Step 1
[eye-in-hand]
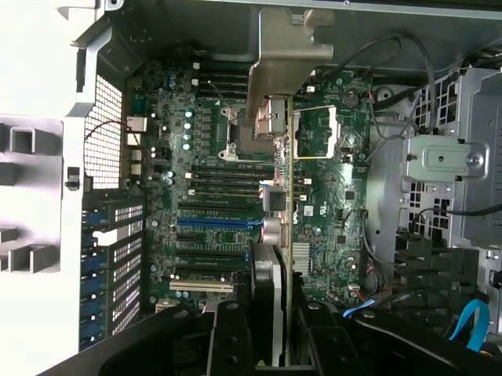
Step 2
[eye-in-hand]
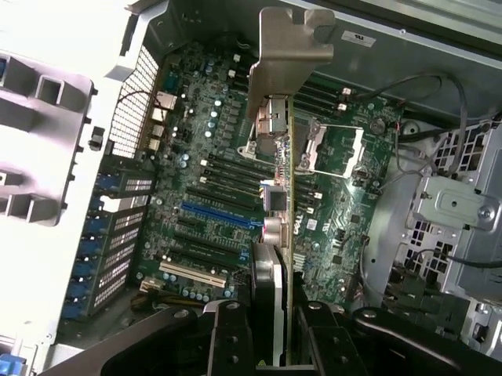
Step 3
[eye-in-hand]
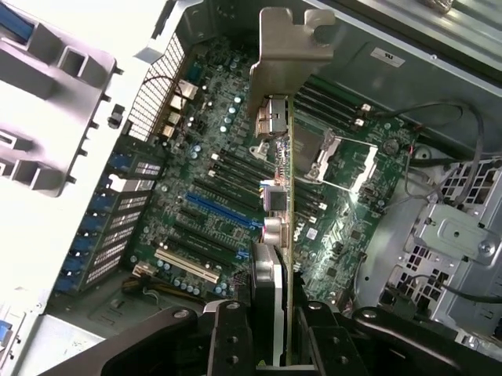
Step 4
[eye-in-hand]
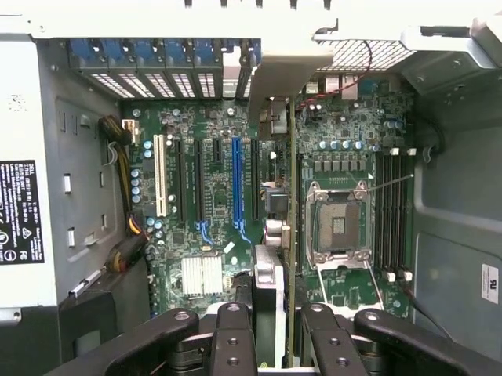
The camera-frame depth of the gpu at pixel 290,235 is 13.4 centimetres.
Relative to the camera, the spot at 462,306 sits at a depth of 29.1 centimetres.
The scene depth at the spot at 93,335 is 21.7 centimetres.
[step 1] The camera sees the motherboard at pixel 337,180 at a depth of 40.1 centimetres.
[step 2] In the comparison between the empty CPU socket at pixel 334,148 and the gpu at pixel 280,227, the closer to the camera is the gpu.
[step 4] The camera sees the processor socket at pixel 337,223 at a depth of 35.4 centimetres.
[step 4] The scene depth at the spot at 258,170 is 34.0 centimetres.
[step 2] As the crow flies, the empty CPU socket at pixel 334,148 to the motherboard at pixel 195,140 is 17.9 centimetres.
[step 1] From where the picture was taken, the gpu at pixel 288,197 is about 14.0 centimetres away.
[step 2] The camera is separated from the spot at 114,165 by 30.7 centimetres.
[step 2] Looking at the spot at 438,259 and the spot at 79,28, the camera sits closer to the spot at 438,259.
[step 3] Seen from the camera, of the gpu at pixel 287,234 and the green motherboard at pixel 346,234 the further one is the green motherboard.
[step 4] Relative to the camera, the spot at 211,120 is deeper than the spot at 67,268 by 12.5 centimetres.
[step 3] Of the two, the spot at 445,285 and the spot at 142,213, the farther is the spot at 142,213.
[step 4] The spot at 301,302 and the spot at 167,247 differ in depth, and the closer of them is the spot at 301,302.
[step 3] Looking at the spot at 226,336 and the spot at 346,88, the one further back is the spot at 346,88.
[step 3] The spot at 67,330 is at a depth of 25.6 centimetres.
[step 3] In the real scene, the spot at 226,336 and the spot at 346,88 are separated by 37.4 centimetres, point to point.
